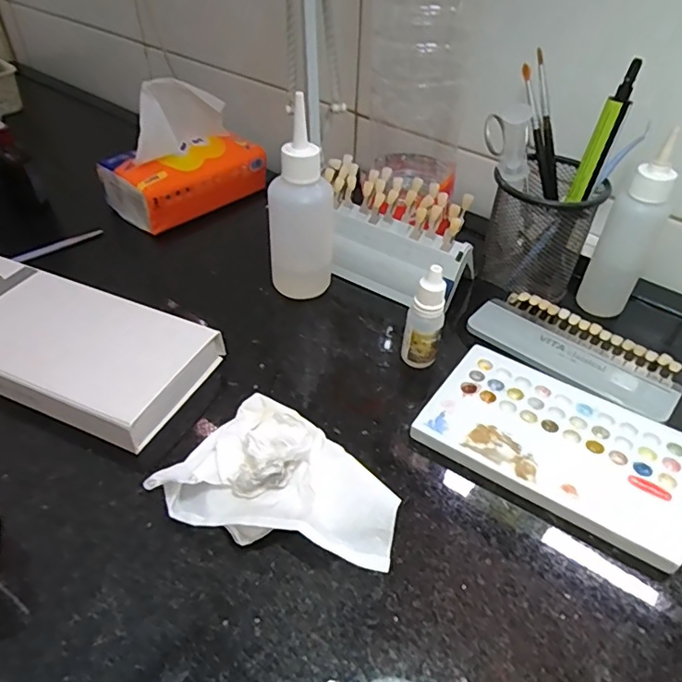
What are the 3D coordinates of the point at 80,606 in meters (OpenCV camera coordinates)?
(-0.122, 0.125, 0.245)

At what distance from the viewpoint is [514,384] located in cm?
34.8

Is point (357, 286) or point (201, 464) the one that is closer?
point (201, 464)

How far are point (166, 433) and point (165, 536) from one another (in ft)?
0.24

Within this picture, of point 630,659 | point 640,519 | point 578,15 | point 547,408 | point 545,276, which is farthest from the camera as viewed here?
point 578,15

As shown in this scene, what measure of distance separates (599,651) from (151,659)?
203 mm

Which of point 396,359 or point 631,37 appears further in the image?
point 631,37

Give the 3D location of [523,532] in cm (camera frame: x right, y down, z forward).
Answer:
(9.8, 10.3, 27.8)

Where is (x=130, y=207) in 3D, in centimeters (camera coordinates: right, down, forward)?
(-24.9, -15.8, 63.6)

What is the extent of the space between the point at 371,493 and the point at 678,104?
500mm

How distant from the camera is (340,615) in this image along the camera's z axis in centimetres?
24.4

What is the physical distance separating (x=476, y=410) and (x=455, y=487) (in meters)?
0.05

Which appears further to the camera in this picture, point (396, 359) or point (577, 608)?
point (396, 359)

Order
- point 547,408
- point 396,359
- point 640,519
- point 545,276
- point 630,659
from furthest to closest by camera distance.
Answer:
point 545,276, point 396,359, point 547,408, point 640,519, point 630,659

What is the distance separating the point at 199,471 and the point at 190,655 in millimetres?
87

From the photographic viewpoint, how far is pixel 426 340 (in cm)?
35.2

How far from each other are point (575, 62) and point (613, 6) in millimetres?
52

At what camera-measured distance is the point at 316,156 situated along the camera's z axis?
1.184 ft

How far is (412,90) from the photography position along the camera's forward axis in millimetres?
444

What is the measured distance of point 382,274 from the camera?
44.3 centimetres

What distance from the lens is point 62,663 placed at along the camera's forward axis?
0.23 meters

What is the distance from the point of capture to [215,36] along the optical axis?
1.00m

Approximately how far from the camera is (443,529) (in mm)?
279
